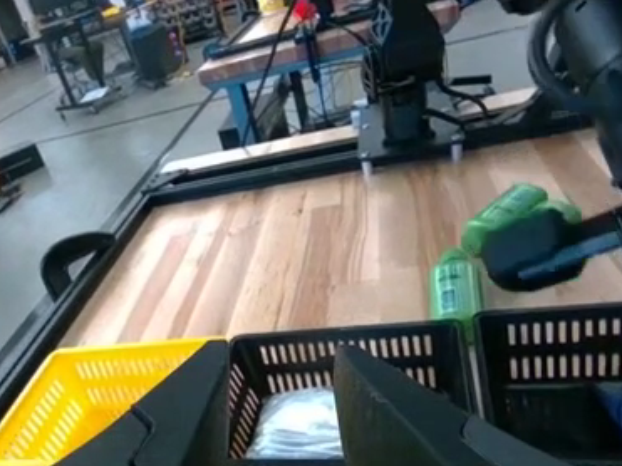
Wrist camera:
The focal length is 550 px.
* **L/R of the yellow tray seen at (89, 381) w.r.t. gripper:** left
* **the yellow tray seen at (89, 381) approach-axis distance ahead of gripper (centimetres):** 28
* **gripper advance to level with the black tray seen at (279, 361) (centimetres):** 24
* **the yellow tray seen at (89, 381) vertical displacement from TCP boresight, wrist camera (centimetres; positive means down):** 16
